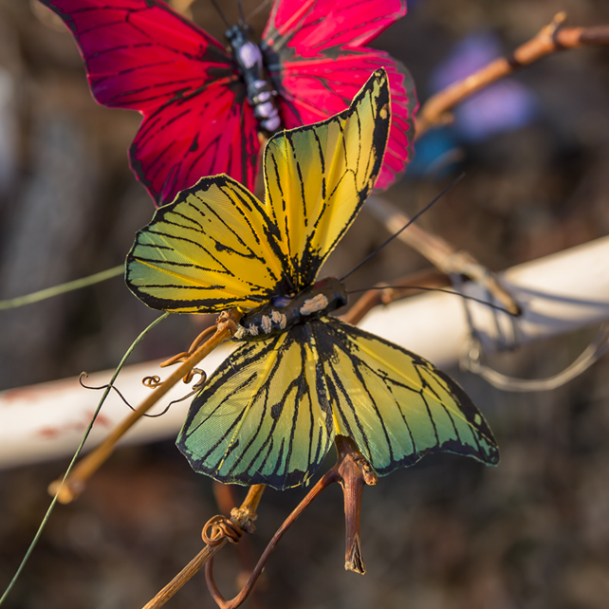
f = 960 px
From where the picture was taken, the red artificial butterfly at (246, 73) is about 184 millimetres away.
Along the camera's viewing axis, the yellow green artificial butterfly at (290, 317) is 160 millimetres out.
